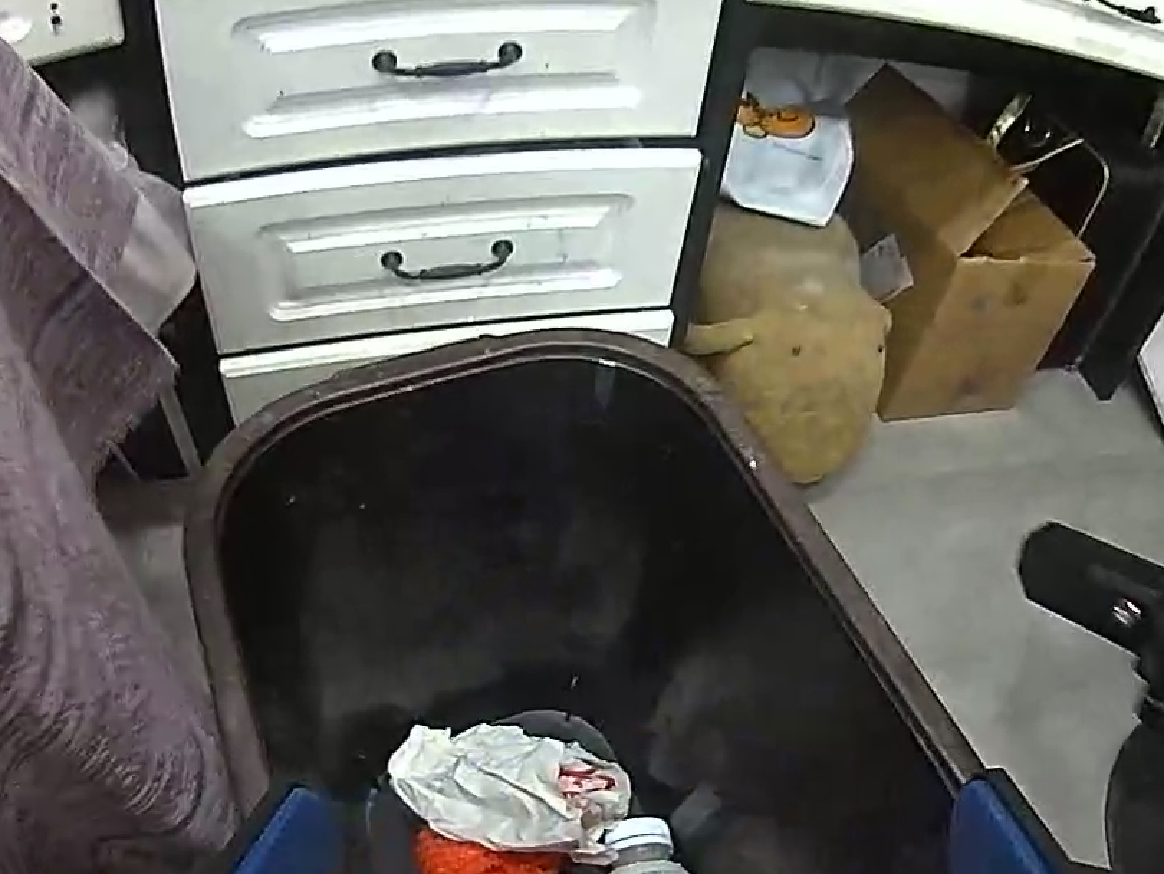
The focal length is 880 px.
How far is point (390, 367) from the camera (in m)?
0.336
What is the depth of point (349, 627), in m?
0.409
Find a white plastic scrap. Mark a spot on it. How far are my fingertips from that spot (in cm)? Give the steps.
Where the fingertips would meet: pixel (639, 775), depth ≈ 13.1 cm
White plastic scrap: pixel (506, 789), depth ≈ 46.1 cm
Forward = object depth - fingertip depth = 46.1 - 13.1 = 33.0 cm
Right of the fingertips ≈ -7.2 cm
Down from the fingertips ≈ 9.7 cm
Straight-line distance = √(forward² + right² + down²) = √(33.0² + (-7.2)² + 9.7²) = 35.1 cm
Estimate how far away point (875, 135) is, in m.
1.010
